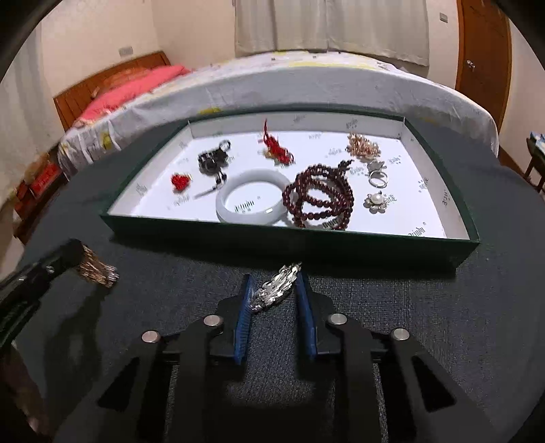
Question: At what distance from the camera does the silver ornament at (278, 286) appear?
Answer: 12.5cm

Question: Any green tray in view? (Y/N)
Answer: Y

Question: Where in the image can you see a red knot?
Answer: (276, 147)

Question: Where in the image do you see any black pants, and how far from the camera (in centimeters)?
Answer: No black pants in this image

